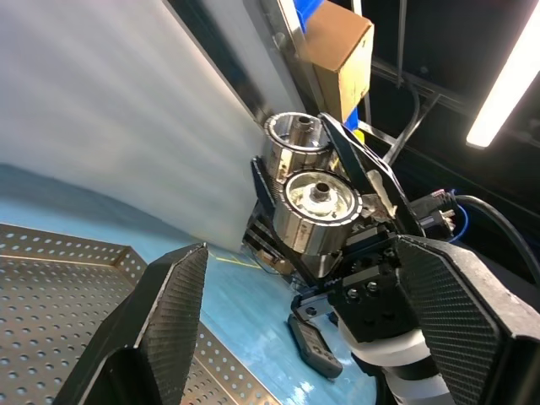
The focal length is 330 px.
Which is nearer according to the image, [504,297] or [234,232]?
[504,297]

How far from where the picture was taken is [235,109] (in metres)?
0.874

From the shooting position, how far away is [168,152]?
31.26 inches

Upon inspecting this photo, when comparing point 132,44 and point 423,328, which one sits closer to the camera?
point 423,328

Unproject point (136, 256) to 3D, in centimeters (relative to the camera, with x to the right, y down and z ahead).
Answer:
(-19.0, 7.3, 48.4)

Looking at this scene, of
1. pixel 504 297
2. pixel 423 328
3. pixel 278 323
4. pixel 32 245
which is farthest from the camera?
pixel 278 323

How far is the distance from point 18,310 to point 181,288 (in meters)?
0.316

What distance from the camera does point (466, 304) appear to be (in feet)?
0.225

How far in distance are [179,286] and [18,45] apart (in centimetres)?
58.6

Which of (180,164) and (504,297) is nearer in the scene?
(504,297)

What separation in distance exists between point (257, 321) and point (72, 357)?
1.455ft

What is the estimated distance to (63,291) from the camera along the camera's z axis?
36.5 cm

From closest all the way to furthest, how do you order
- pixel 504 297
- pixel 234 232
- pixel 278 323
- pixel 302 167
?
pixel 504 297
pixel 302 167
pixel 278 323
pixel 234 232

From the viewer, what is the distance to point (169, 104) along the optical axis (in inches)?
28.63

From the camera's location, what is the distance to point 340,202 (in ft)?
0.446

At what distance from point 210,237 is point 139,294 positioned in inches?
37.04

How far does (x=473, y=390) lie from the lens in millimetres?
67

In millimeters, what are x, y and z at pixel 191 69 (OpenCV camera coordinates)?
(-164, -300, 719)

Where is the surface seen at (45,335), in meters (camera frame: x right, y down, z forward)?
(-0.205, 0.120, 0.304)

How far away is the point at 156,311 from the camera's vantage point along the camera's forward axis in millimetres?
67

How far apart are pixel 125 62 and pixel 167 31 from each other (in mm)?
106

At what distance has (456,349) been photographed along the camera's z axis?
0.236ft

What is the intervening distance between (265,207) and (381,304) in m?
0.069
